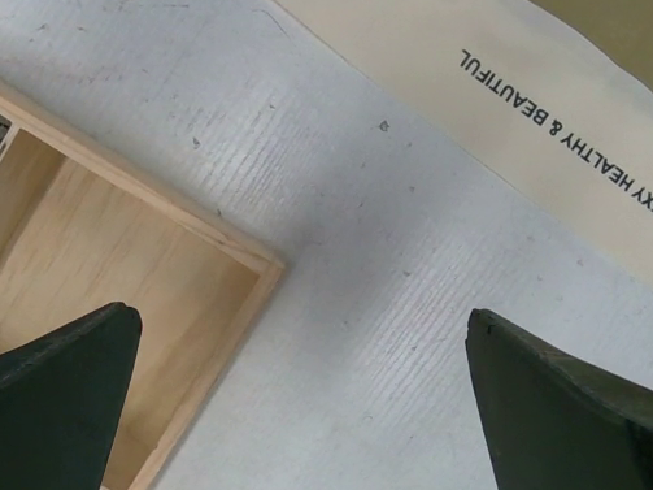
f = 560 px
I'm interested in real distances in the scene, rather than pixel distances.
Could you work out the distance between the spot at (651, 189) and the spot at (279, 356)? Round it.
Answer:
8 inches
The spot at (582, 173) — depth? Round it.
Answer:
10 inches
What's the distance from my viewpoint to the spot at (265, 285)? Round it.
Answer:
8 inches
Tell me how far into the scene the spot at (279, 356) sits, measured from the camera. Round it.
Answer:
11 inches
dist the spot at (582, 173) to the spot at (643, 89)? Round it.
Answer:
2 inches
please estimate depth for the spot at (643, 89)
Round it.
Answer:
10 inches
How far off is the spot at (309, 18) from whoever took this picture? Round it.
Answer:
10 inches
